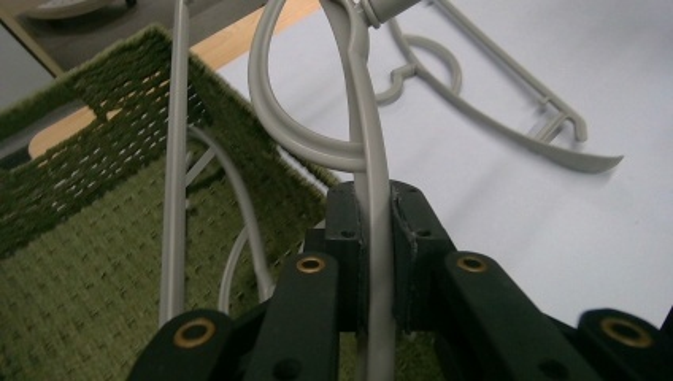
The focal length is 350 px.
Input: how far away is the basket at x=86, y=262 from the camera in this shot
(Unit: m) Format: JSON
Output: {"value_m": 0.30}
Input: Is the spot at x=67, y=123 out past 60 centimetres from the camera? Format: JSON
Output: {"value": false}
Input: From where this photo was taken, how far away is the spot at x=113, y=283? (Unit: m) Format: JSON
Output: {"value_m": 0.29}
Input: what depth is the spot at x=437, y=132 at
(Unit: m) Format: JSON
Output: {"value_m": 0.36}
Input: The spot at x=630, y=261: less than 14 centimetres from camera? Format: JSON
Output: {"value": false}
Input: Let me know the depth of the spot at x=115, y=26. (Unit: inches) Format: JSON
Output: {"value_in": 59}
